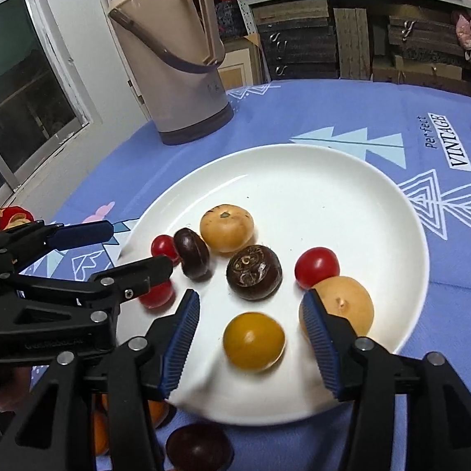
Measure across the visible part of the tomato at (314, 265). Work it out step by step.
Physical size ≈ 3.1 cm
Opposite edges: (295, 275), (336, 256)
Apparent size = √((336 - 295)² + (275 - 256)²) = 45 px
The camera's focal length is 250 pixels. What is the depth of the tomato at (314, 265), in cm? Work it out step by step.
Depth = focal length · physical size / apparent size = 250 · 3.1 / 45 = 17.2 cm
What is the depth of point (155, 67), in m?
0.327
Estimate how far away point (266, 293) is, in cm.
17.5
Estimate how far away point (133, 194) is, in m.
0.360
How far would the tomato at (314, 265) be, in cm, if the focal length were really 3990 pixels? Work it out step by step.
Depth = focal length · physical size / apparent size = 3990 · 3.1 / 45 = 274.9 cm
